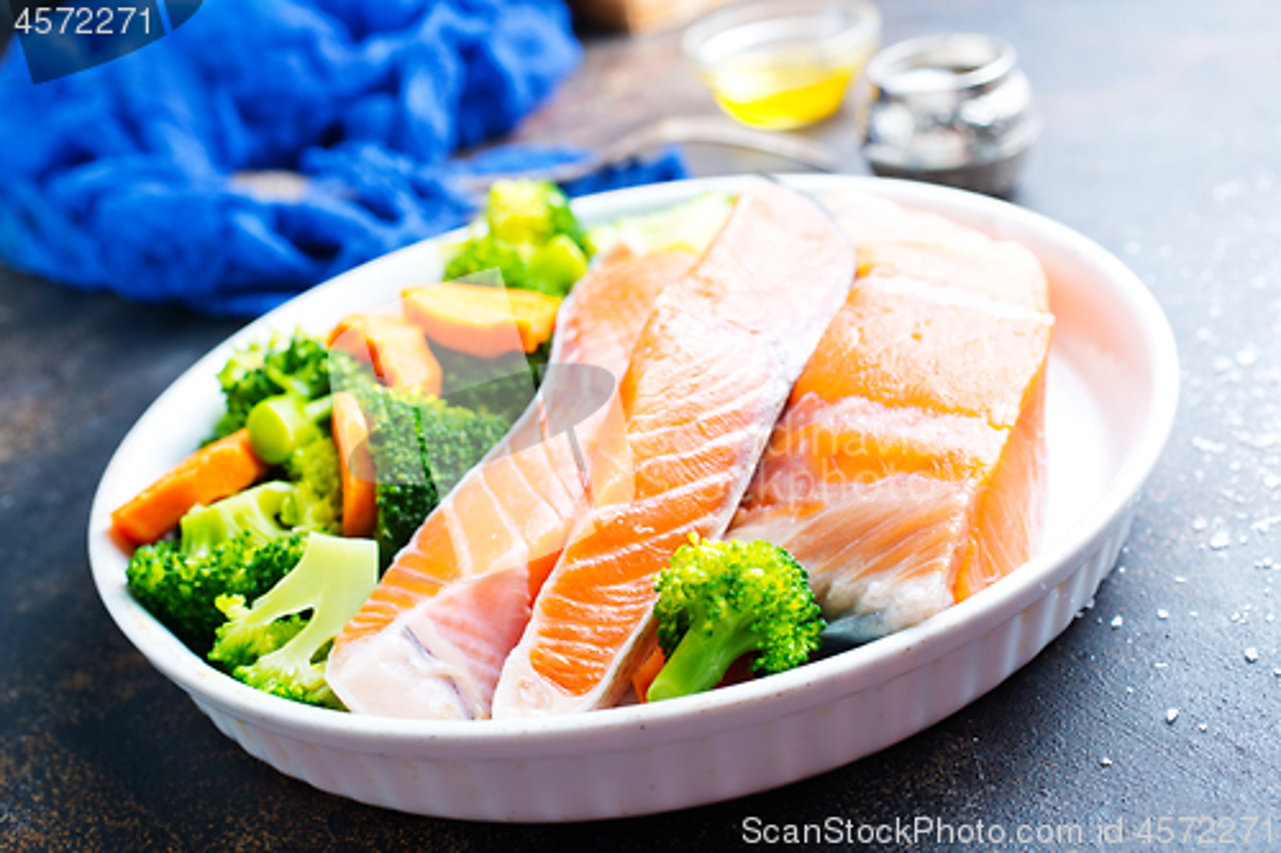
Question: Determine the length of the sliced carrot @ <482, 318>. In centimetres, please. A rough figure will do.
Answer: Maybe 5 cm.

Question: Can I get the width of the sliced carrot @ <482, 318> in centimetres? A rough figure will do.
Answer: Approximately 2 cm.

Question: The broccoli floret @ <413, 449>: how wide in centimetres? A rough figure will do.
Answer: Maybe 4 cm.

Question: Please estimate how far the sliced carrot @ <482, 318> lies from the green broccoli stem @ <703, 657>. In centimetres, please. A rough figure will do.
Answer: Straight line: 15 cm.

